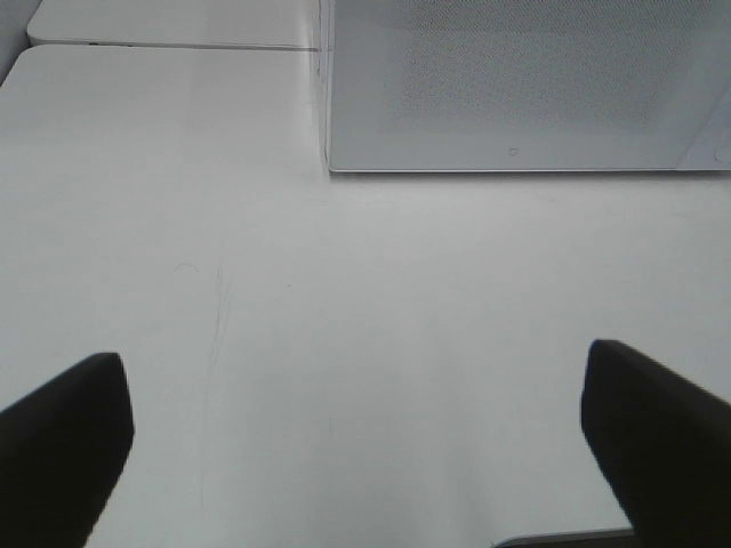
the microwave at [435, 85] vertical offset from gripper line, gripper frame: up by 3 cm
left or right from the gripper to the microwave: right
